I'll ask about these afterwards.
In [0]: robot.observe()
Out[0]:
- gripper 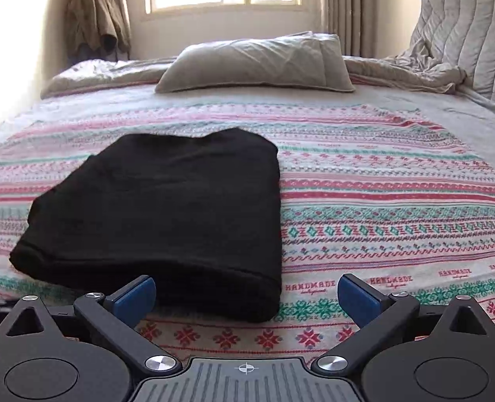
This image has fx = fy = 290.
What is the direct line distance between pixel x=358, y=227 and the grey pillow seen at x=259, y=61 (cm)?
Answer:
The distance separating pixel x=358, y=227 and the grey pillow seen at x=259, y=61 is roughly 75.9 centimeters.
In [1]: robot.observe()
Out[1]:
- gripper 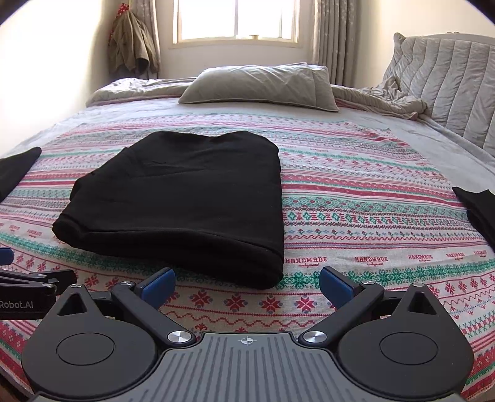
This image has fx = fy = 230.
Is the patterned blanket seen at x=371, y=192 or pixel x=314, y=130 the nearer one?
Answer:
In the depth comparison of the patterned blanket seen at x=371, y=192 and pixel x=314, y=130, the closer one is the patterned blanket seen at x=371, y=192.
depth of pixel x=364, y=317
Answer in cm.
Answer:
The range from the camera to pixel x=364, y=317 is 6.8 centimeters.
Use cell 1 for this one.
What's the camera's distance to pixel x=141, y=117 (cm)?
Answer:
Pixel x=141, y=117 is at a depth of 67.0 centimeters.
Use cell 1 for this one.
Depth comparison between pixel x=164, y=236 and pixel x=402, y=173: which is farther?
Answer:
Between pixel x=164, y=236 and pixel x=402, y=173, the more distant from the lens is pixel x=402, y=173.
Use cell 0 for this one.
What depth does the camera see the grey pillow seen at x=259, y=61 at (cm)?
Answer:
The distance from the camera to the grey pillow seen at x=259, y=61 is 86.1 centimeters.
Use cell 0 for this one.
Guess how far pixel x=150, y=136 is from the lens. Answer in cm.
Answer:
Pixel x=150, y=136 is at a depth of 43.4 centimeters.
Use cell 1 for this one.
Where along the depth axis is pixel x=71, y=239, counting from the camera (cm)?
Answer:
The z-distance from the camera to pixel x=71, y=239 is 17.5 centimeters.
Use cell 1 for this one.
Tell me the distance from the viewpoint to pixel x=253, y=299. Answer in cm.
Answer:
The depth of pixel x=253, y=299 is 16.9 centimeters.
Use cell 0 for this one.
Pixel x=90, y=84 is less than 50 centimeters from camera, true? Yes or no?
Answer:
no
